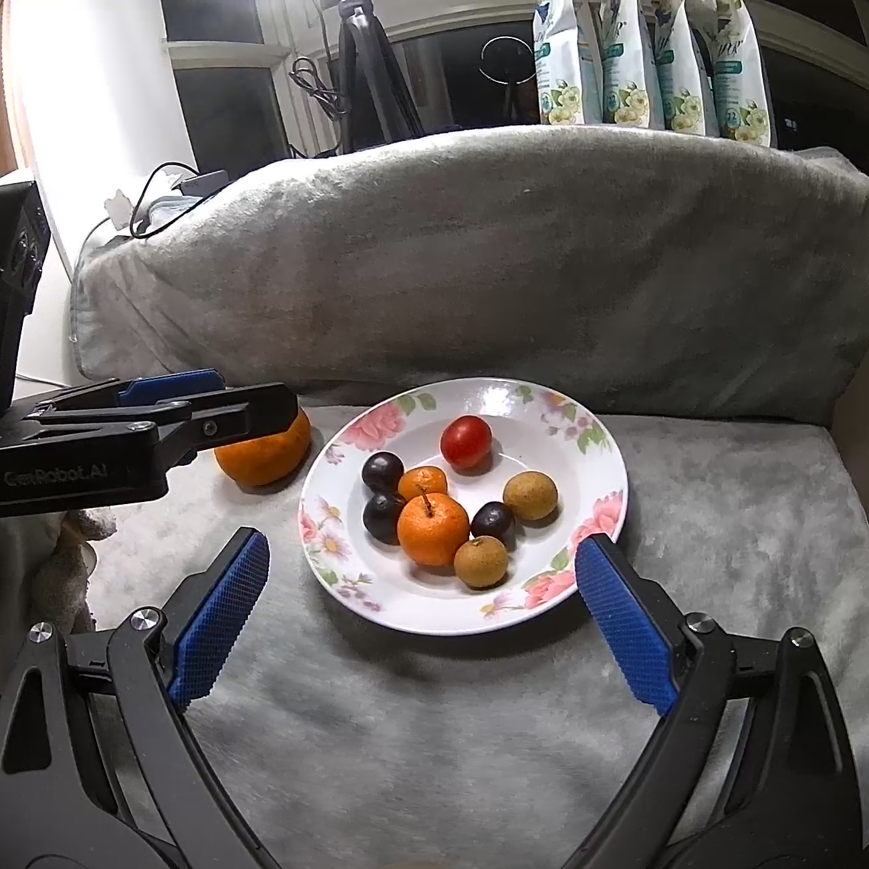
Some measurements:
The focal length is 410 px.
The large orange at x=266, y=458 gets reached by a sideways scan starting at the image centre if the scan goes which way, right or left?
Options: left | right
left
Pulling a string tight with the large orange at x=266, y=458 as the anchor and the red tomato at x=466, y=440 as the far end, which way does it stretch in the image, left or right?
Options: left | right
right
If each were laid down on its own shelf, which would need the longer shelf, the floral white plate at x=550, y=408 or the small mandarin at x=432, y=527?
Options: the small mandarin | the floral white plate
the floral white plate
